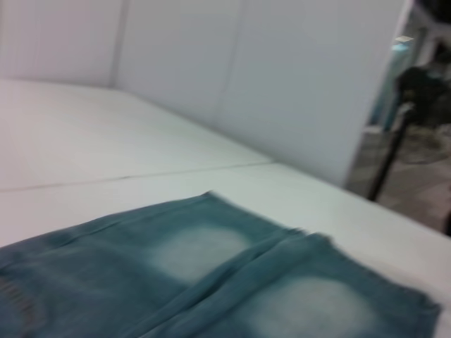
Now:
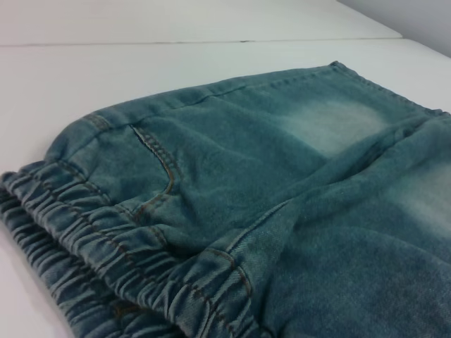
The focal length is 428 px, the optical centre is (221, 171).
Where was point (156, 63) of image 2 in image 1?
[30, 208]
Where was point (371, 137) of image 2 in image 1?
[226, 263]
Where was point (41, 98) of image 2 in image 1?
out of view
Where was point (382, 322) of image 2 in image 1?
out of view
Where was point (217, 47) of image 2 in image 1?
[97, 186]
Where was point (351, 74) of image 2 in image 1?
[222, 202]
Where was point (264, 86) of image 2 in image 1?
[136, 221]
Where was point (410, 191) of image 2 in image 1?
[259, 310]
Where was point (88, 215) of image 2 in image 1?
out of view
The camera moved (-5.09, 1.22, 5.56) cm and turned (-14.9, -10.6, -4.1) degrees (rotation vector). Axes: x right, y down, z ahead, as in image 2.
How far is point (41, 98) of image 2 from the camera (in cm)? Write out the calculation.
Same point in image 1: out of view, so can't triangulate
Depth ≈ 34.3 cm
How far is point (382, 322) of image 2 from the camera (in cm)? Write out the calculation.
Same point in image 1: out of view, so can't triangulate
Depth ≈ 24.4 cm
